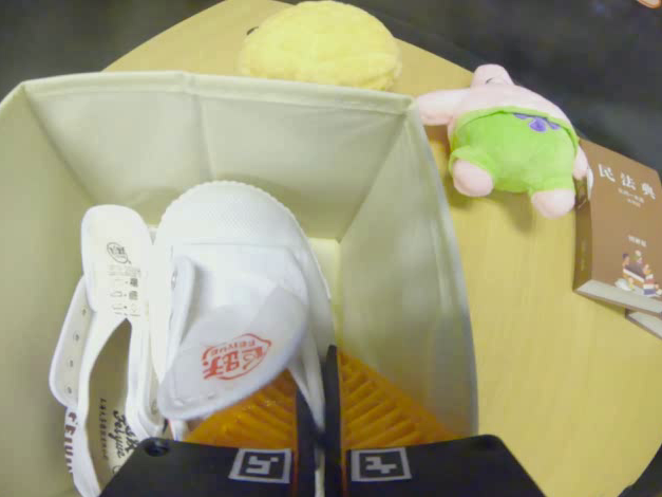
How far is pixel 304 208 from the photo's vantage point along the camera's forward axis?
0.226 metres

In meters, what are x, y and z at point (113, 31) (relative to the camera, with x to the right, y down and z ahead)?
(-0.414, -0.459, 0.428)

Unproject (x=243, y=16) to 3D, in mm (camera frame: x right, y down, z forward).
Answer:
(-148, -443, 443)

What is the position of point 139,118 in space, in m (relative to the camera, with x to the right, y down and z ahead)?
(-0.097, -0.073, 0.144)

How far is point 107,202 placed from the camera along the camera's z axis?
21.7 centimetres

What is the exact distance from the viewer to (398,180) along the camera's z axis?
0.522ft

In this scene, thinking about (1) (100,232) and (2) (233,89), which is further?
(1) (100,232)

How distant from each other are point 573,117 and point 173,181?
75.7 centimetres

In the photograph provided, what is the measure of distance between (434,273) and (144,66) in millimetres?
444

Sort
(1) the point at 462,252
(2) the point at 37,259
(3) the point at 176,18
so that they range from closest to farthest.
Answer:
(2) the point at 37,259 → (1) the point at 462,252 → (3) the point at 176,18

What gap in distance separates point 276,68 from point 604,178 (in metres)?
0.450

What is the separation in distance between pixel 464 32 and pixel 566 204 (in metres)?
0.506

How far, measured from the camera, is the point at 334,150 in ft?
0.552

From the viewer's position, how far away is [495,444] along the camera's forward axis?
6.7 centimetres

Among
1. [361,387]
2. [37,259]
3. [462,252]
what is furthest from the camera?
[462,252]

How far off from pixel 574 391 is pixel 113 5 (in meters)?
0.964

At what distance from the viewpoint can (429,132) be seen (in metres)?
0.369

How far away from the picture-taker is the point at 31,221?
0.147 meters

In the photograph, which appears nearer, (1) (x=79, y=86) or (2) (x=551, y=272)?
(1) (x=79, y=86)

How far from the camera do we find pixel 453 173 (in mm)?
295

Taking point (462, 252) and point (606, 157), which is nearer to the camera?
point (462, 252)

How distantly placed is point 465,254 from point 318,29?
28.5 centimetres

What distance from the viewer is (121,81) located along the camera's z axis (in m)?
0.121
